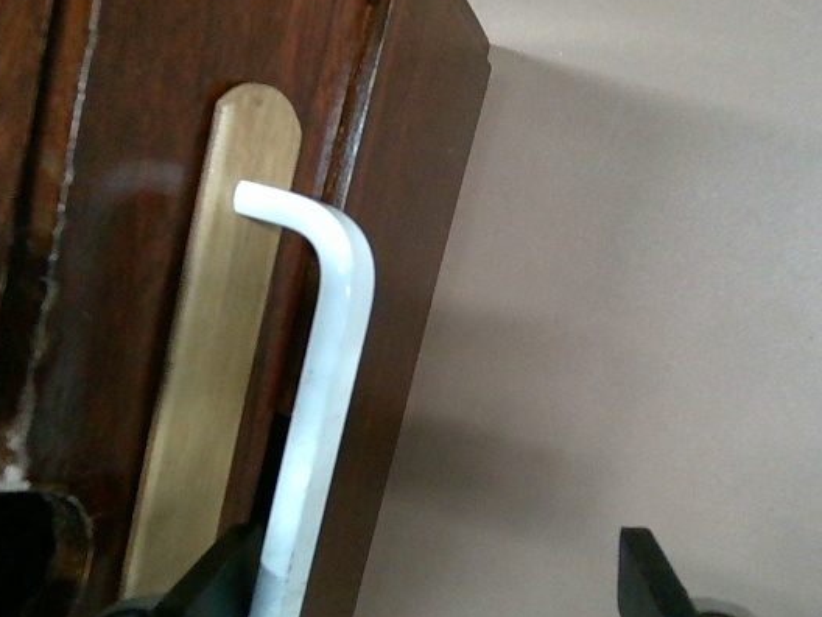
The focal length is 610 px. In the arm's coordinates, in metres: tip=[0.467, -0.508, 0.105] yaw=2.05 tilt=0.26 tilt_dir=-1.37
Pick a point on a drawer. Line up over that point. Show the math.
Drawer: at (159, 338)
Spot straight below the gripper: (519, 461)
Offset right in the picture ≈ -0.042 m
Offset up in the picture ≈ 0.062 m
Picture right, in the arm's axes = (cos(yaw), sin(yaw)) = (cos(2.05), sin(2.05)) = (-0.461, 0.887)
Picture up, in the arm's axes = (-sin(yaw), cos(yaw)) = (-0.887, -0.461)
Move = offset right × picture right + offset up × picture up = -0.042 × (-0.461, 0.887) + 0.062 × (-0.887, -0.461) = (-0.036, -0.066) m
New position = tip + move = (0.467, -0.508) + (-0.036, -0.066) = (0.431, -0.574) m
Length of the move = √((-0.036)² + (-0.066)²) = 0.075 m
Lined up already (within 0.02 m)? 0.075 ≥ 0.02, so no
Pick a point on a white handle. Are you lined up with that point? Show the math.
White handle: at (323, 401)
Spot straight below the gripper: (519, 461)
Offset right in the picture ≈ -0.012 m
Offset up in the picture ≈ 0.048 m
Picture right, in the arm's axes = (cos(yaw), sin(yaw)) = (cos(2.05), sin(2.05)) = (-0.461, 0.887)
Picture up, in the arm's axes = (-sin(yaw), cos(yaw)) = (-0.887, -0.461)
Move = offset right × picture right + offset up × picture up = -0.012 × (-0.461, 0.887) + 0.048 × (-0.887, -0.461) = (-0.037, -0.033) m
New position = tip + move = (0.467, -0.508) + (-0.037, -0.033) = (0.430, -0.541) m
Length of the move = √((-0.037)² + (-0.033)²) = 0.050 m
Lined up (within 0.02 m)? 0.050 ≥ 0.02, so no
